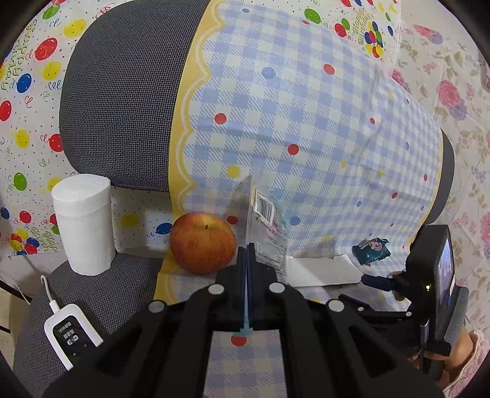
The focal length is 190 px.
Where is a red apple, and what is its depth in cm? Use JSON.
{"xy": [202, 242], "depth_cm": 19.7}
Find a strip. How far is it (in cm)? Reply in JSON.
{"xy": [322, 271], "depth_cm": 27.1}
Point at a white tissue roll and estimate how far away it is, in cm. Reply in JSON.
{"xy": [83, 223], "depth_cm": 13.6}
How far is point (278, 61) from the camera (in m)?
0.159
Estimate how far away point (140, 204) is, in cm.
36.8
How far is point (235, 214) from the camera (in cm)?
24.9
